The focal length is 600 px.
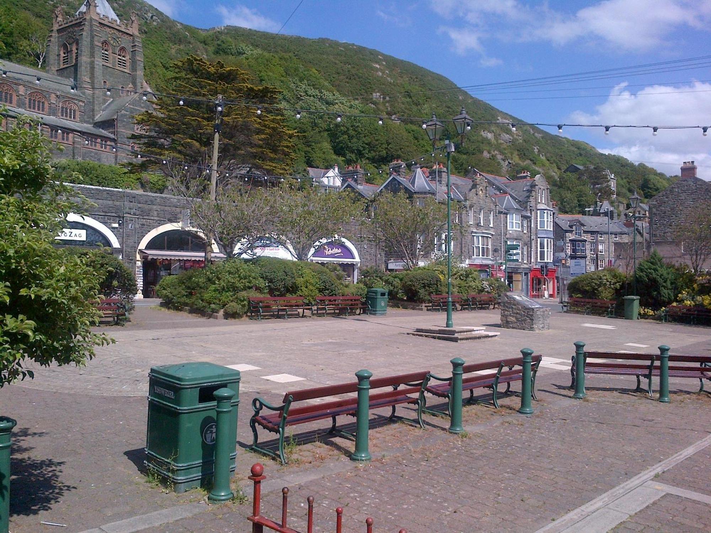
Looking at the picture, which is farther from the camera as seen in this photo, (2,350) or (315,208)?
(315,208)

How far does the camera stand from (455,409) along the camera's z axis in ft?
25.2

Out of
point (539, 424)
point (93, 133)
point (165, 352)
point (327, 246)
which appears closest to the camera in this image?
point (539, 424)

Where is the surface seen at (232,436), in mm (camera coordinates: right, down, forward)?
(-1113, 1541, 5422)

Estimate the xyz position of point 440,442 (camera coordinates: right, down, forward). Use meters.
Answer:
(1.04, 2.14, 7.29)

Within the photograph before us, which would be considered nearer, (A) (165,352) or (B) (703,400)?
(B) (703,400)

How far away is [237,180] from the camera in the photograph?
112 feet

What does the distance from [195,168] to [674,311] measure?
98.2 feet

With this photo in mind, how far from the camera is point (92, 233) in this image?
3061 cm

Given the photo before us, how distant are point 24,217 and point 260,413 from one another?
4575 mm

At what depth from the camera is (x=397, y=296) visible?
31500 millimetres

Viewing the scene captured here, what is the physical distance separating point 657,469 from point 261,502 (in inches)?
169

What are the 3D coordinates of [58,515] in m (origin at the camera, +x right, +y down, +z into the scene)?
(-2.37, 1.99, 4.79)

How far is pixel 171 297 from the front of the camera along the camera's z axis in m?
24.5

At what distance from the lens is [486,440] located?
24.6 ft

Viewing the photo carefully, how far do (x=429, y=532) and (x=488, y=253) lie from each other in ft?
171

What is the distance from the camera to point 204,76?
1661 inches

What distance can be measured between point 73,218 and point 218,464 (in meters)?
27.8

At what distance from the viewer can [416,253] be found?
35.7 metres

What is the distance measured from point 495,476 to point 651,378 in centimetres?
646

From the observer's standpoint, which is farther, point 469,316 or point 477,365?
point 469,316

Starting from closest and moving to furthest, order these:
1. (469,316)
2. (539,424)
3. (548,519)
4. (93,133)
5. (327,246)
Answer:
(548,519) < (539,424) < (469,316) < (327,246) < (93,133)

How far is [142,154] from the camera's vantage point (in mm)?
40156
